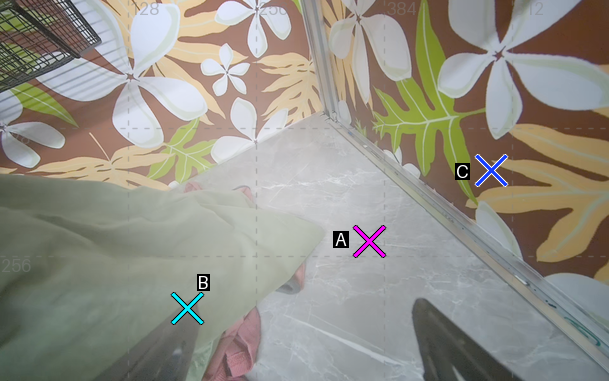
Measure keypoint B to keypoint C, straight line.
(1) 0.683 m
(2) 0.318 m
2
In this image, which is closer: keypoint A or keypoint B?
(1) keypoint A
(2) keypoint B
2
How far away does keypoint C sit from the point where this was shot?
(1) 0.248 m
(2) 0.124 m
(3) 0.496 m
1
